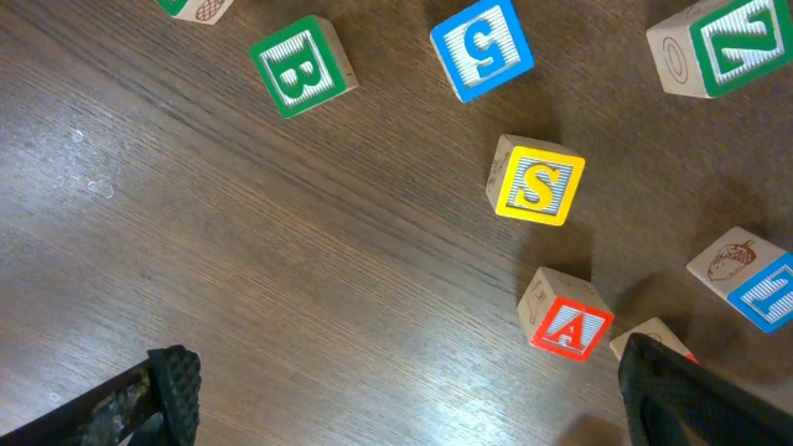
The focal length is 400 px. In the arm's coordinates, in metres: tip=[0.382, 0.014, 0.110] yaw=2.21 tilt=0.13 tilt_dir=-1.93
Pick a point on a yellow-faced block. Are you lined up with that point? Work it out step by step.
Yellow-faced block: pixel (538, 167)
Spot straight below the gripper: (412, 211)
Gap right in the picture ≈ 0.052 m
Gap up in the picture ≈ 0.031 m
Picture right, in the arm's axes = (cos(yaw), sin(yaw)) = (cos(2.21), sin(2.21)) = (-0.597, 0.803)
Picture up, in the arm's axes = (-sin(yaw), cos(yaw)) = (-0.803, -0.597)
Move = gap right × picture right + gap up × picture up = 0.052 × (-0.597, 0.803) + 0.031 × (-0.803, -0.597) = (-0.056, 0.023) m
Goal = tip + move = (0.382, 0.014) + (-0.056, 0.023) = (0.326, 0.037) m
Length of the move = √((-0.056)² + 0.023²) = 0.061 m
Lined up (within 0.02 m)? 0.061 ≥ 0.02, so no
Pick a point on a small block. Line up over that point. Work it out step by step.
Small block: pixel (659, 327)
Spot straight below the gripper: (412, 211)
Gap right in the picture ≈ 0.133 m
Gap up in the picture ≈ -0.058 m
Picture right, in the arm's axes = (cos(yaw), sin(yaw)) = (cos(2.21), sin(2.21)) = (-0.597, 0.803)
Picture up, in the arm's axes = (-sin(yaw), cos(yaw)) = (-0.803, -0.597)
Move = gap right × picture right + gap up × picture up = 0.133 × (-0.597, 0.803) + (-0.058) × (-0.803, -0.597) = (-0.033, 0.141) m
Goal = tip + move = (0.382, 0.014) + (-0.033, 0.141) = (0.349, 0.155) m
Length of the move = √((-0.033)² + 0.141²) = 0.145 m
Lined up to begin with (within 0.02 m)? 0.145 ≥ 0.02, so no
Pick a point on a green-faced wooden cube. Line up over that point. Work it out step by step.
Green-faced wooden cube: pixel (722, 42)
Spot straight below the gripper: (412, 211)
Gap right in the picture ≈ 0.110 m
Gap up in the picture ≈ 0.078 m
Picture right, in the arm's axes = (cos(yaw), sin(yaw)) = (cos(2.21), sin(2.21)) = (-0.597, 0.803)
Picture up, in the arm's axes = (-sin(yaw), cos(yaw)) = (-0.803, -0.597)
Move = gap right × picture right + gap up × picture up = 0.110 × (-0.597, 0.803) + 0.078 × (-0.803, -0.597) = (-0.128, 0.042) m
Goal = tip + move = (0.382, 0.014) + (-0.128, 0.042) = (0.254, 0.056) m
Length of the move = √((-0.128)² + 0.042²) = 0.135 m
Lined up to begin with (within 0.02 m)? 0.135 ≥ 0.02, so no
